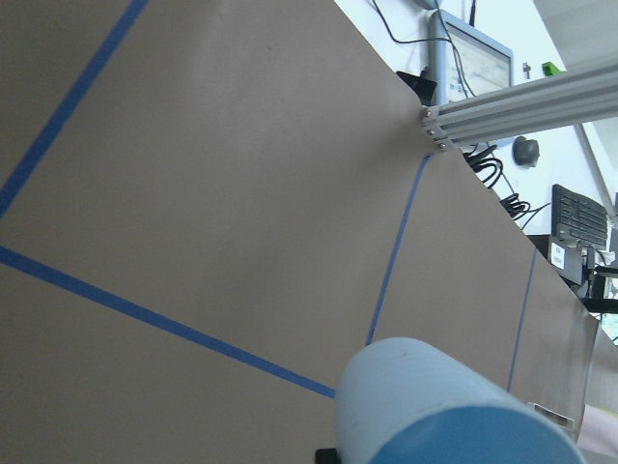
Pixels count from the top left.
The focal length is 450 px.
Looking through the camera, the spot at pixel 446,270 is about 66.3 centimetres away.
The distance from the camera to the spot at pixel 588,360 comes out to 107.2 centimetres.
The distance from the camera to the spot at pixel 402,365 comes out to 20.7 centimetres.
The spot at pixel 165,107 has a depth from the camera of 38.1 centimetres.
The camera sees the spot at pixel 74,299 at a depth of 32.8 centimetres.
The straight-line distance between the spot at pixel 29,45 and the spot at pixel 588,360 is 123.0 centimetres.
